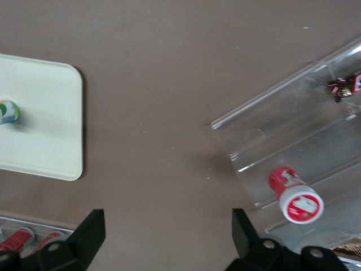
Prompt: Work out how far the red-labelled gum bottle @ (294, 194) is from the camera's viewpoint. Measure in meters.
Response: 0.298 m

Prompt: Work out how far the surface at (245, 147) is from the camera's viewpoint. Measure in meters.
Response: 0.463 m

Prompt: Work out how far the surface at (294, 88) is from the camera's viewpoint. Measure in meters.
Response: 0.418 m

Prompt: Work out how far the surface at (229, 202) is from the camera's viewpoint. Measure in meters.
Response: 0.506 m

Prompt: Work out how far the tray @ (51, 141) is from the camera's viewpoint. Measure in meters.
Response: 0.497 m

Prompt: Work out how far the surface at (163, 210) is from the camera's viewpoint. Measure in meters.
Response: 0.529 m

